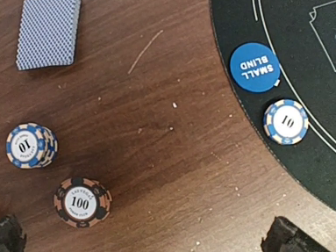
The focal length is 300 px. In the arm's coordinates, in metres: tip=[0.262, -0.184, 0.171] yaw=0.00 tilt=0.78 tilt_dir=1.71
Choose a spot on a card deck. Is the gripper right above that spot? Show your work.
Card deck: at (48, 28)
Spot straight below the gripper: (168, 208)
Offset right in the picture ≈ -0.120 m
Offset up in the picture ≈ 0.174 m
Picture right, in the arm's axes = (cos(yaw), sin(yaw)) = (cos(0.00), sin(0.00)) = (1.000, 0.000)
Picture up, in the arm's axes = (-sin(yaw), cos(yaw)) = (0.000, 1.000)
Move = offset right × picture right + offset up × picture up = -0.120 × (1.000, 0.000) + 0.174 × (0.000, 1.000) = (-0.120, 0.174) m
Target = tip + move = (0.262, -0.184) + (-0.120, 0.174) = (0.142, -0.010) m
Length of the move = √((-0.120)² + 0.174²) = 0.211 m
Lined up (within 0.02 m)? 0.211 ≥ 0.02, so no
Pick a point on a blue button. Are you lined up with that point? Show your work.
Blue button: at (255, 67)
Spot straight below the gripper: (168, 208)
Offset right in the picture ≈ 0.085 m
Offset up in the picture ≈ 0.123 m
Picture right, in the arm's axes = (cos(yaw), sin(yaw)) = (cos(0.00), sin(0.00)) = (1.000, 0.000)
Picture up, in the arm's axes = (-sin(yaw), cos(yaw)) = (0.000, 1.000)
Move = offset right × picture right + offset up × picture up = 0.085 × (1.000, 0.000) + 0.123 × (0.000, 1.000) = (0.085, 0.123) m
Target = tip + move = (0.262, -0.184) + (0.085, 0.123) = (0.347, -0.061) m
Length of the move = √(0.085² + 0.123²) = 0.150 m
Lined up (within 0.02 m)? 0.150 ≥ 0.02, so no
